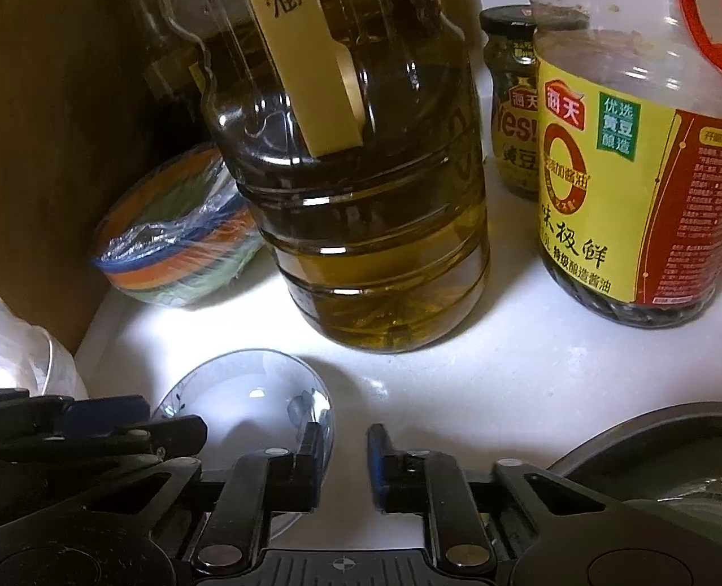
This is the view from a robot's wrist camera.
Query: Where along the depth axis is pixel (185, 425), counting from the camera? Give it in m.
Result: roughly 0.166 metres
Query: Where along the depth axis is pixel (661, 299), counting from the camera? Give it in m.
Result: roughly 0.161 metres
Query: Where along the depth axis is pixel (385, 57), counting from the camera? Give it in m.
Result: roughly 0.124 metres
